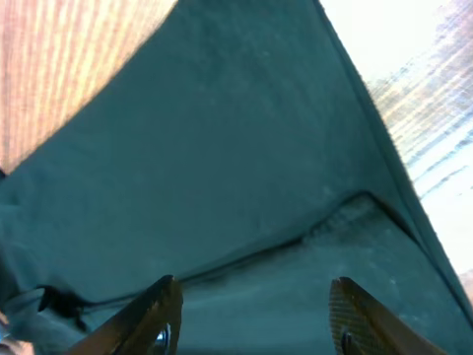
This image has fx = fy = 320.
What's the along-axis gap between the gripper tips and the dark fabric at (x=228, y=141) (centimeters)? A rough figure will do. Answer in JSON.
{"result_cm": 14}
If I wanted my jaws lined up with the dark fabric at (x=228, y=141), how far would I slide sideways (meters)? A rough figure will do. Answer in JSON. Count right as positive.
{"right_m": -0.02}
